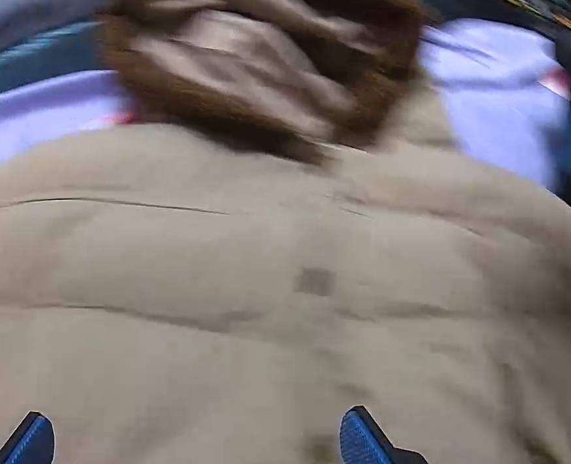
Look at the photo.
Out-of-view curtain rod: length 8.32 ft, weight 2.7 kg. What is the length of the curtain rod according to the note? 8.32 ft
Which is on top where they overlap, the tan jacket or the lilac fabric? The tan jacket is on top of the lilac fabric.
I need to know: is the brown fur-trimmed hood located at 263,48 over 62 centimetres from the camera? No
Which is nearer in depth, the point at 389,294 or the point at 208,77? The point at 389,294
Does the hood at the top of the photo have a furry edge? Yes, the hood has a furry brown edge.
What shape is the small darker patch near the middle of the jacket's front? The small patch is roughly square.
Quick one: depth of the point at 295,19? 32.9 centimetres
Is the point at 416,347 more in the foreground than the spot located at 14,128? Yes
